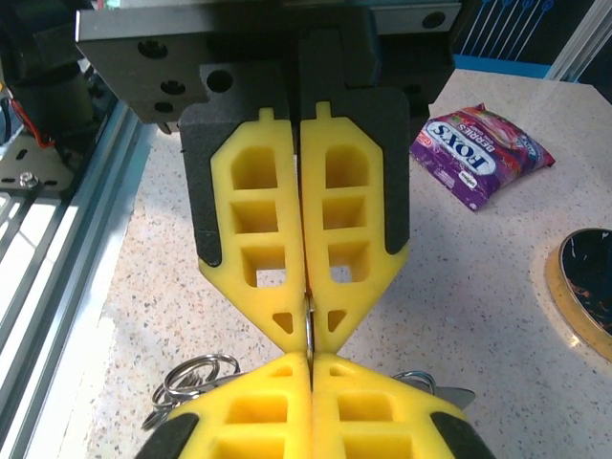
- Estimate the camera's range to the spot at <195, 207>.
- 90 millimetres
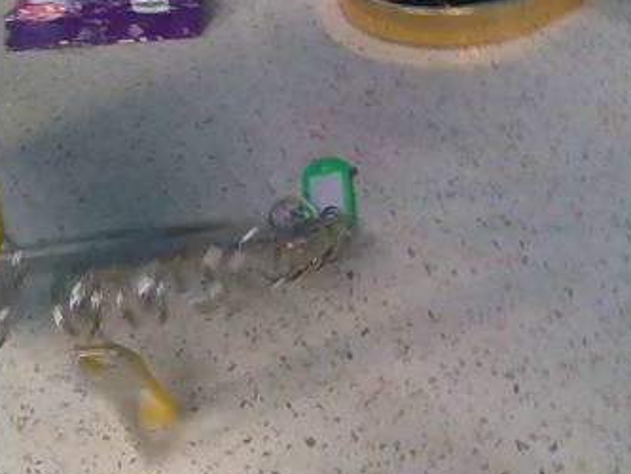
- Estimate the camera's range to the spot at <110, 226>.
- 352 millimetres
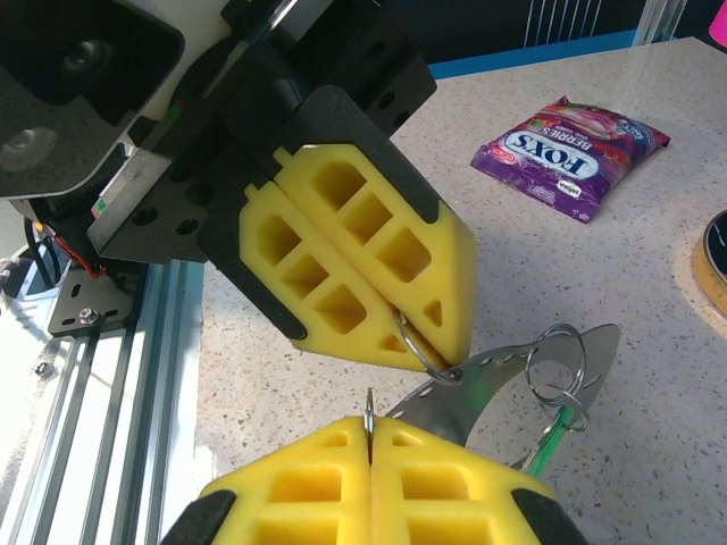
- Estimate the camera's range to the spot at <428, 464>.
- 71 millimetres
